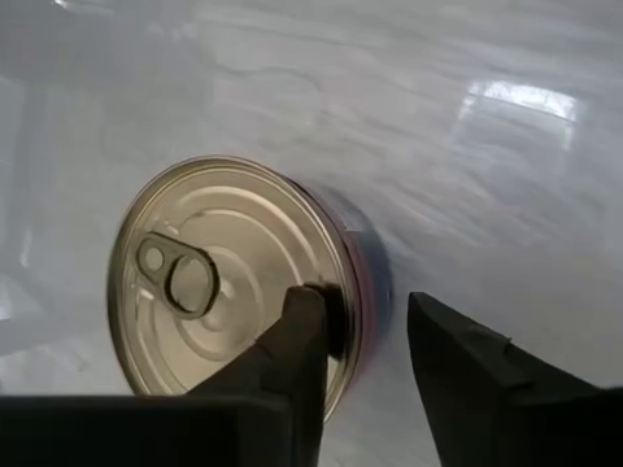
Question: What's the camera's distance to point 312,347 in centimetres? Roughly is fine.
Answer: 8 centimetres.

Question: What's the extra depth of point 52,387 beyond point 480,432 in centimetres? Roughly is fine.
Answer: 16 centimetres.

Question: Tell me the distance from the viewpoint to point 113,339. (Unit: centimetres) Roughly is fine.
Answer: 14 centimetres.

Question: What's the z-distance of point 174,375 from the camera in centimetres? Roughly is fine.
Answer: 13 centimetres.

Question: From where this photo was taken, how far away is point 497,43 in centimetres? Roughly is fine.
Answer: 12 centimetres.

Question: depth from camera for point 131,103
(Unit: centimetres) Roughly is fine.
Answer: 19 centimetres.

